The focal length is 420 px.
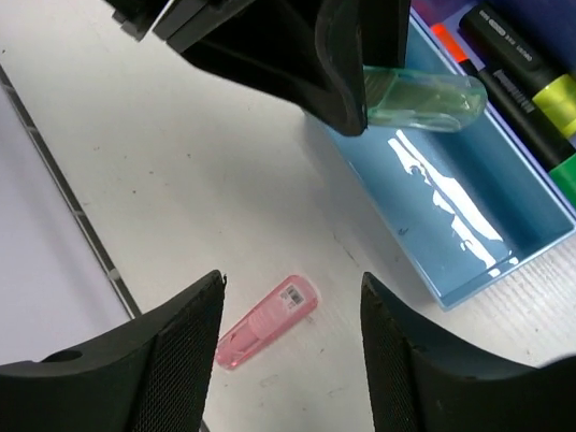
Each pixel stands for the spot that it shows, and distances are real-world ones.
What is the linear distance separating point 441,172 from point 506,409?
24.9 centimetres

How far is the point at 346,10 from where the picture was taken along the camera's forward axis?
10.6 cm

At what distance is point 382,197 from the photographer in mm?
285

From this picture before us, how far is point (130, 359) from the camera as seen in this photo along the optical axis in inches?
2.95

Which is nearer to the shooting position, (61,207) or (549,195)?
(549,195)

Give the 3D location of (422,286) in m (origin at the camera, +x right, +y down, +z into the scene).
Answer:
(0.089, 0.046, 0.271)

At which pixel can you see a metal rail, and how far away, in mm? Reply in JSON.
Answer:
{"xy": [81, 221], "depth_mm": 358}

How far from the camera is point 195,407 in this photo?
111mm

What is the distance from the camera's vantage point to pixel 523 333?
0.817 feet

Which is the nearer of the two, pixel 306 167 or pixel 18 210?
pixel 306 167

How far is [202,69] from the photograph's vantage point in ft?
0.488

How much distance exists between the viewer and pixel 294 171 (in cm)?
30.9

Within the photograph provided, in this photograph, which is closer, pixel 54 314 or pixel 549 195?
pixel 549 195

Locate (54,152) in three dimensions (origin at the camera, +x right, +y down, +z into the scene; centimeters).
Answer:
(-20.2, -5.5, 37.6)

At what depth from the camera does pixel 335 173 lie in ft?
0.983

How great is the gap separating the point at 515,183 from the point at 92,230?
315mm

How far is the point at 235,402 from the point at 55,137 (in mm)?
274

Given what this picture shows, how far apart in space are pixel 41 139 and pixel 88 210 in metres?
0.089
